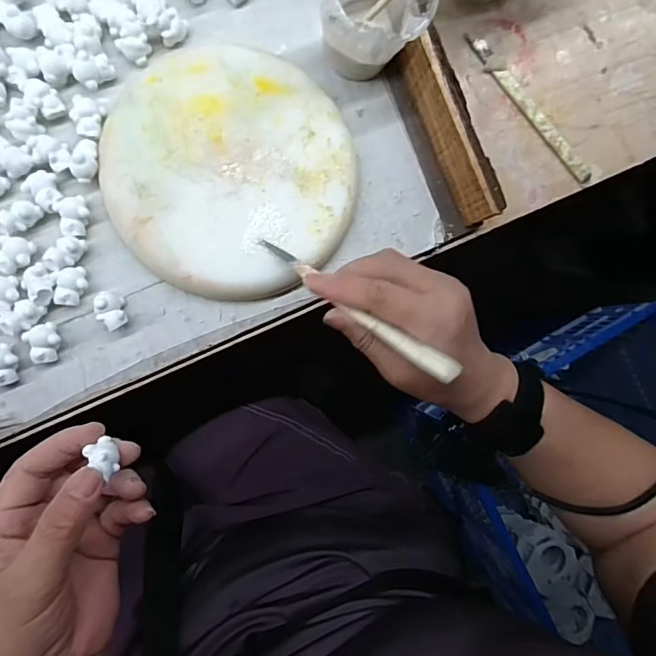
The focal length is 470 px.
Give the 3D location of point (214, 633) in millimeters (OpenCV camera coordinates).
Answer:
(-84, 228, 353)

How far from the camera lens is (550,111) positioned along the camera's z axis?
0.375 m

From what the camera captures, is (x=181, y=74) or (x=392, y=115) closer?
(x=181, y=74)

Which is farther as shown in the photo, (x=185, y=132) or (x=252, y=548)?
(x=252, y=548)

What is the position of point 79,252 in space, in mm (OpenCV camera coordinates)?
(-158, -48, 302)

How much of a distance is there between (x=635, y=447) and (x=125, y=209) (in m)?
0.382

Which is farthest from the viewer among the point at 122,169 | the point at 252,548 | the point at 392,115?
the point at 252,548

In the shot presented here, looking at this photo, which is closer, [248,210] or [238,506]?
[248,210]

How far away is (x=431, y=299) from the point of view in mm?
273

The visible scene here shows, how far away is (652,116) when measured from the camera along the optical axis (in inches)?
15.39

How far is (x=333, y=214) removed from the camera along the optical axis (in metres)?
0.319

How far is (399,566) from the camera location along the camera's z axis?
15.34 inches

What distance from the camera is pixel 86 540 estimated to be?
0.270 metres

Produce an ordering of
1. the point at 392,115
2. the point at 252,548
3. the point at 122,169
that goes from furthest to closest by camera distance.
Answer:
the point at 252,548 → the point at 392,115 → the point at 122,169

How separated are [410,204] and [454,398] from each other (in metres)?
0.148

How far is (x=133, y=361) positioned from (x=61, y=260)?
77 mm

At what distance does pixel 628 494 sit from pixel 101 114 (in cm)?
42.7

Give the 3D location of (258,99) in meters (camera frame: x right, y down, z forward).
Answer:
(-0.045, -0.150, 0.312)

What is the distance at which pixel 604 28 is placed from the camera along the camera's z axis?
0.380 metres

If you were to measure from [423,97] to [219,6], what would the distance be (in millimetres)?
154

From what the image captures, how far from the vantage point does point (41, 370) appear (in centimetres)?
30.7

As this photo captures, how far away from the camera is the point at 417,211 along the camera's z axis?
350 mm

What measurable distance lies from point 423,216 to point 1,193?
0.281 metres
